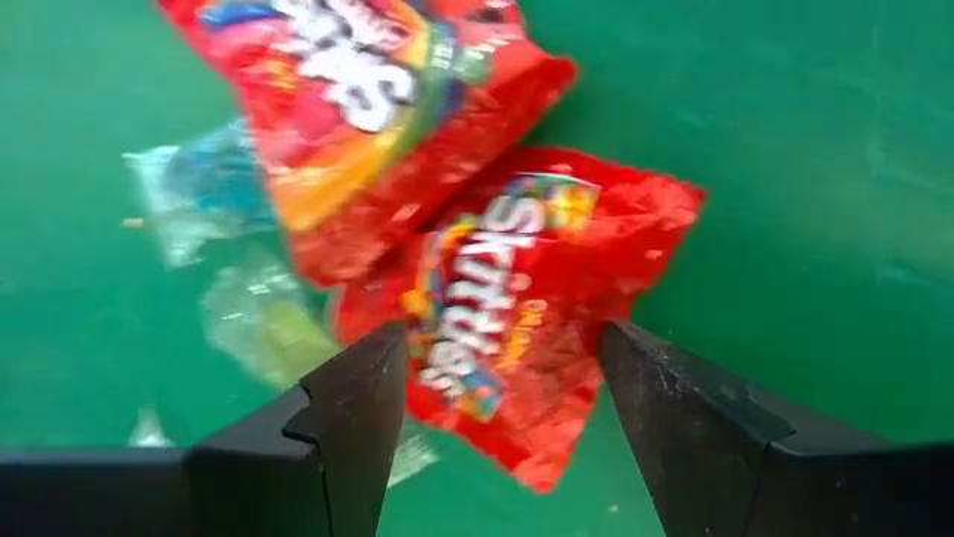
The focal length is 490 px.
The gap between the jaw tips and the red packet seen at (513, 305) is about 1.3 cm.
